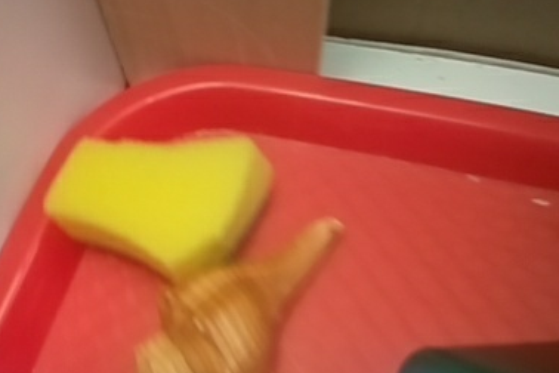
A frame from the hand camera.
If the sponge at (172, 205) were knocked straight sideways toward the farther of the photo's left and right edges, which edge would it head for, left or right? right
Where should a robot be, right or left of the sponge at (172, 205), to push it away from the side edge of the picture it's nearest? left
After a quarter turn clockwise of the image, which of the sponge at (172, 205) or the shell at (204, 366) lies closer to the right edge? the sponge
